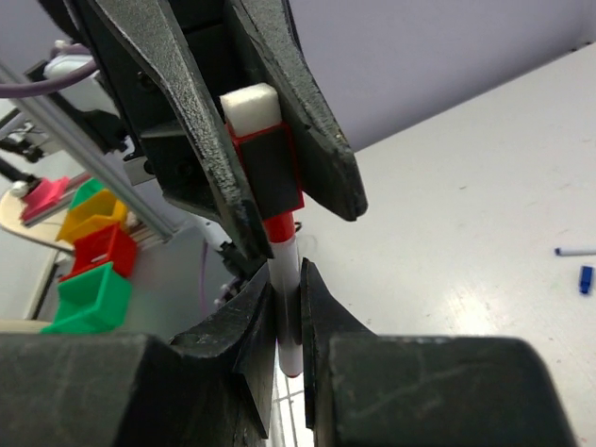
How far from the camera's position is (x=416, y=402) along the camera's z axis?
0.098ft

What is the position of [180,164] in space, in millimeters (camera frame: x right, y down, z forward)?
(-40, -20, 126)

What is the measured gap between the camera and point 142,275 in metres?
0.85

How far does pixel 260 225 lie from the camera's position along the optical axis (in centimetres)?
6.8

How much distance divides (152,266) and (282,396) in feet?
2.88

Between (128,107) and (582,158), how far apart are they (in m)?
0.67

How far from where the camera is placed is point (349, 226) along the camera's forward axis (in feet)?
2.24

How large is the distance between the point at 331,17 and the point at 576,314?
23.56 inches

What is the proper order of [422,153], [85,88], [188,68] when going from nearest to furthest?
[188,68]
[85,88]
[422,153]

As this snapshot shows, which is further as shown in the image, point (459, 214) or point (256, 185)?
point (459, 214)

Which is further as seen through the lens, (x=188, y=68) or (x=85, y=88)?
(x=85, y=88)

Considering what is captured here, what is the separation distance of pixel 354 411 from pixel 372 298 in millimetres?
558

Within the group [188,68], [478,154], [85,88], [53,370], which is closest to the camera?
[53,370]

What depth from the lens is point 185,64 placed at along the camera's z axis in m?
0.08

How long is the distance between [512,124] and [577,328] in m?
0.40

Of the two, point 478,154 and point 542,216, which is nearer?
point 542,216

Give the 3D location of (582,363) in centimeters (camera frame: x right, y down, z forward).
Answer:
(31.5, 15.5, 40.2)

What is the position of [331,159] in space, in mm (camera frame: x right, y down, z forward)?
(6, -12, 70)

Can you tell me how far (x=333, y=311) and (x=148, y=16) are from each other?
0.08 m

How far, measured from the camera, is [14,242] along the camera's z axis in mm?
2381

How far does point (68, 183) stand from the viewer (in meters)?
1.32

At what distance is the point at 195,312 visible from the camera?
0.71 metres

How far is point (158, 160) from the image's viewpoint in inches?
4.93
